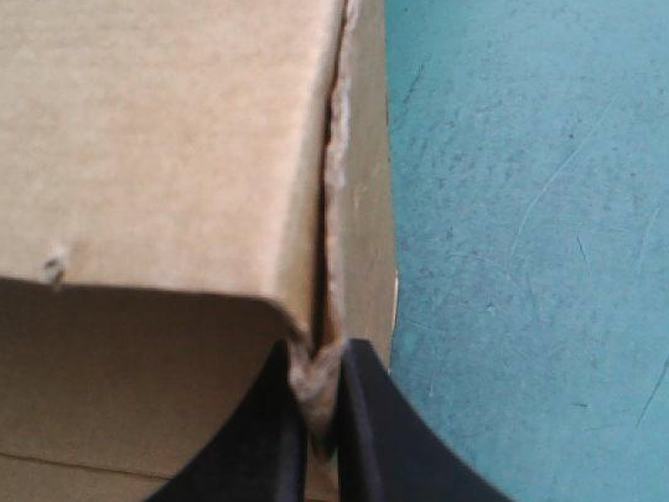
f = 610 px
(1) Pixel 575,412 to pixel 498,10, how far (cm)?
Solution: 20.0cm
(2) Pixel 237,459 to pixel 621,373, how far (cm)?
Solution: 21.0cm
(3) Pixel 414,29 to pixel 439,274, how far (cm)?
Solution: 13.6cm
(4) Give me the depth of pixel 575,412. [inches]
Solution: 9.6in
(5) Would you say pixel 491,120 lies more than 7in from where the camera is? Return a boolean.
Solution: True
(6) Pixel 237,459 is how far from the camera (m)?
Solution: 0.079m
